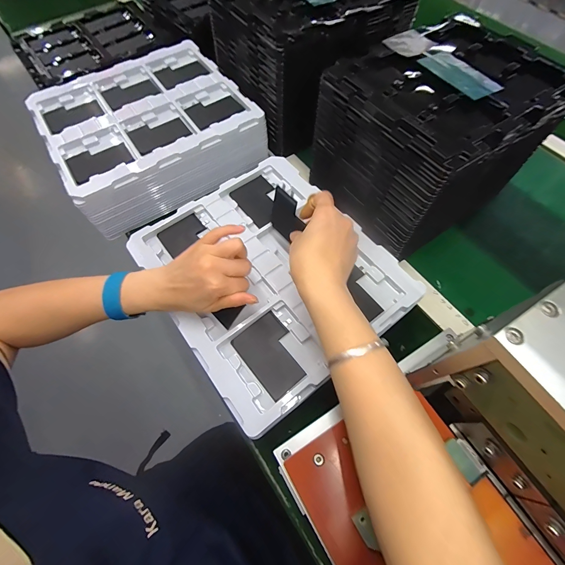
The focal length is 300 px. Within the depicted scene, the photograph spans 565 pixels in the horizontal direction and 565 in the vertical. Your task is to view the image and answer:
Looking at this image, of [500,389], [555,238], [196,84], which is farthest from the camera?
[196,84]

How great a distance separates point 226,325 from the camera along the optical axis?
1.195ft

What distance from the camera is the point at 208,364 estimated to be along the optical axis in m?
0.344

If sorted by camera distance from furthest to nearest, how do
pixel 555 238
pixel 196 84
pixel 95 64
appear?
pixel 95 64, pixel 196 84, pixel 555 238

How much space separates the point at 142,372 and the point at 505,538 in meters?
0.862

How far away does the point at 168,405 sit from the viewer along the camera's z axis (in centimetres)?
87.5

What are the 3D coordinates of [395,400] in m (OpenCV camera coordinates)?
(0.079, 0.083, 0.208)

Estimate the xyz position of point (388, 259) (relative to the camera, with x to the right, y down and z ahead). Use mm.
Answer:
(142, -30, 398)

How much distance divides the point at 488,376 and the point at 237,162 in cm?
47.7

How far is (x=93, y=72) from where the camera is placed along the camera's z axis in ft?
1.787

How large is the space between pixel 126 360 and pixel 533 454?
2.961ft

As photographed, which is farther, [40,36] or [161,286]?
[40,36]

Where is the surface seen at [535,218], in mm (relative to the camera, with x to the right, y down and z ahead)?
(421, -106, 492)

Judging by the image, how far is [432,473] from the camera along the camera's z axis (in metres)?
0.180

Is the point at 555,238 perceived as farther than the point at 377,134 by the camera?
Yes

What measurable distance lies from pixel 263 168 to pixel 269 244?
0.143 m

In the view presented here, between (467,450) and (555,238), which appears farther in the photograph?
(555,238)

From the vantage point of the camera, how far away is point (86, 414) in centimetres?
79.7

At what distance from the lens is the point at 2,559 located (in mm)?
156

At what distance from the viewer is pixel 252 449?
1.177ft

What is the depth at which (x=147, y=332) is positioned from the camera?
2.843 ft

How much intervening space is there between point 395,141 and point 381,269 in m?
0.155

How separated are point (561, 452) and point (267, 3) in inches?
25.25
